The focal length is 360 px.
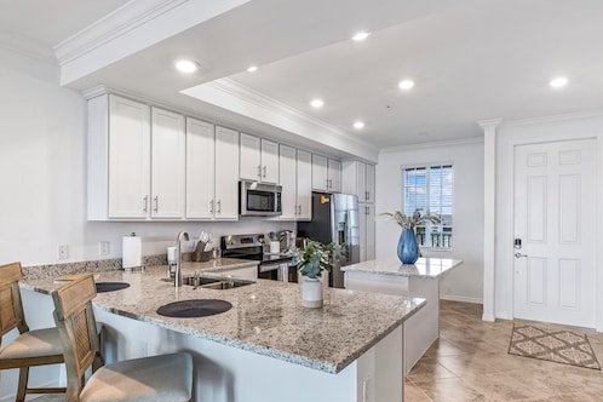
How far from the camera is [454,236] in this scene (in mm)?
5695

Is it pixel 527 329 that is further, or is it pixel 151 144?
pixel 527 329

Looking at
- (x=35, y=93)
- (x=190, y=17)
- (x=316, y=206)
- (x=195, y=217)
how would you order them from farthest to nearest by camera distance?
(x=316, y=206) → (x=195, y=217) → (x=35, y=93) → (x=190, y=17)

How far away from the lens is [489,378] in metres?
2.84

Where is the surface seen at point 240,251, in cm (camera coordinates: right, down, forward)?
(-72, 60, 422)

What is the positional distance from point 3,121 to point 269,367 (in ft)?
8.42

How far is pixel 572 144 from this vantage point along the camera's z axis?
4.34m

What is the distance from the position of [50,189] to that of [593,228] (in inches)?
220

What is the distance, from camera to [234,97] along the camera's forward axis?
3473 millimetres

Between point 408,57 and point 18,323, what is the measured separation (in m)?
3.26

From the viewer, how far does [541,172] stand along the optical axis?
4518mm

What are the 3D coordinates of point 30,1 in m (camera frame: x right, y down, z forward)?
(-1.61, -1.18, 2.23)

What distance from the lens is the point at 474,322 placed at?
4.42 m

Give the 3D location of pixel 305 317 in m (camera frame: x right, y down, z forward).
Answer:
(0.02, 0.52, 1.56)

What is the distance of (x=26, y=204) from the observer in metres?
2.67

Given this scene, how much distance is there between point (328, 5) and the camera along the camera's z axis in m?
1.78

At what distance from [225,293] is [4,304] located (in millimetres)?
1304

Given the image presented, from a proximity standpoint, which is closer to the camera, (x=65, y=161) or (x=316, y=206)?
(x=65, y=161)

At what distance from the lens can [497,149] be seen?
15.6ft

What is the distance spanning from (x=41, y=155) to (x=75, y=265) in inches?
34.8

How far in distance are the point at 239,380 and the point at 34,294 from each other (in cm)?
205

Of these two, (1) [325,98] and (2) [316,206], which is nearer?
(1) [325,98]

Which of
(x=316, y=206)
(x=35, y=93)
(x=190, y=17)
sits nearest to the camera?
(x=190, y=17)
